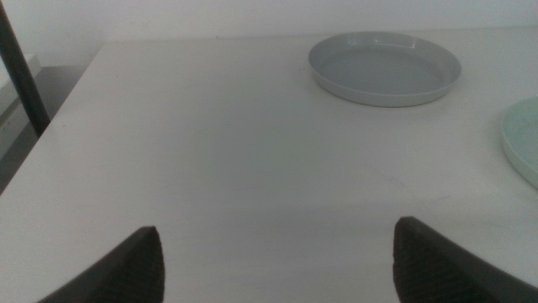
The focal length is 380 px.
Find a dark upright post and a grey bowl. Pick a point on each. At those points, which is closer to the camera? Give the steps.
Dark upright post: at (20, 71), depth ≈ 37.1 cm
Grey bowl: at (384, 68), depth ≈ 50.0 cm
Compare the depths: 37.1 < 50.0
Answer: dark upright post
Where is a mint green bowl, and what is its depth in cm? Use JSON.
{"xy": [524, 140], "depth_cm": 37.2}
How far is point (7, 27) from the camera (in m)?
0.35
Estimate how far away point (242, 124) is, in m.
0.40
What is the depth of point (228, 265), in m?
0.26
